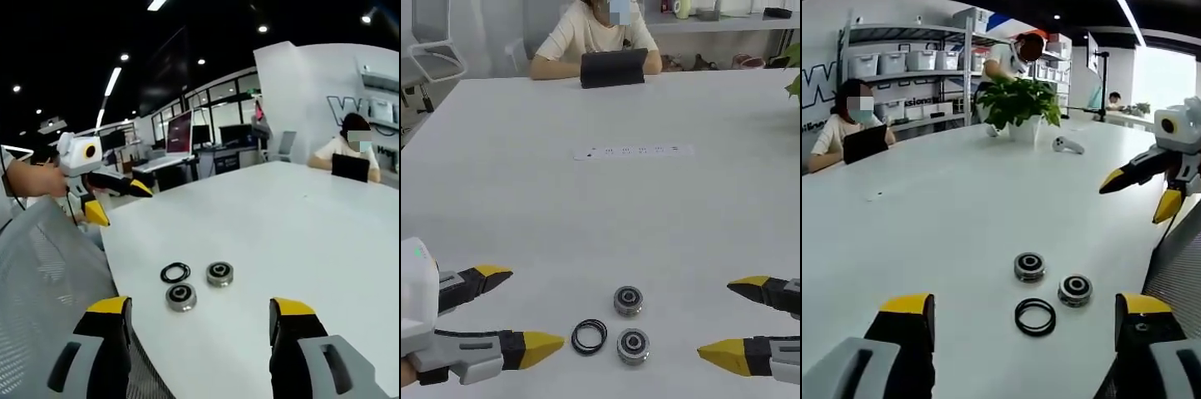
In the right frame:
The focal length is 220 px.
What's the minimum gripper opening that fits around the wheels @ x=1028, y=266? I need it in m. Return JSON.

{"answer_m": 0.041}

